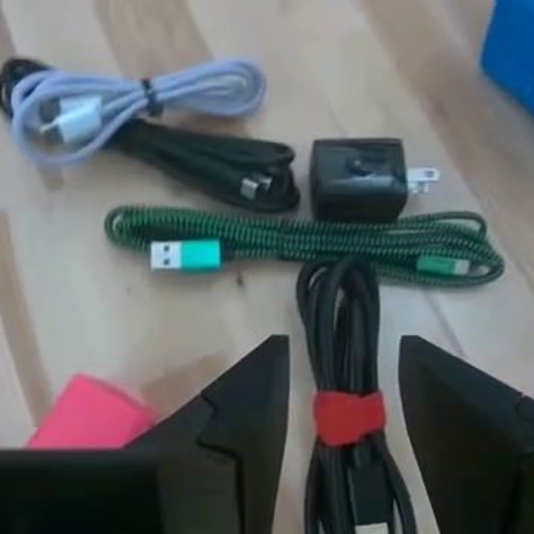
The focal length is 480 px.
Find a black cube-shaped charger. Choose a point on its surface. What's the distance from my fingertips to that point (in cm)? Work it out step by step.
Where the fingertips would meet: at (345, 352), depth ≈ 10.9 cm
Black cube-shaped charger: at (361, 178), depth ≈ 20.3 cm
Forward = object depth - fingertip depth = 20.3 - 10.9 = 9.4 cm
Right of the fingertips ≈ 1.6 cm
Down from the fingertips ≈ -5.7 cm
Straight-line distance = √(forward² + right² + down²) = √(9.4² + 1.6² + (-5.7)²) = 11.1 cm
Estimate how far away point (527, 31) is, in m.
0.21
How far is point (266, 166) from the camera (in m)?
0.21
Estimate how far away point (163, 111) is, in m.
0.24
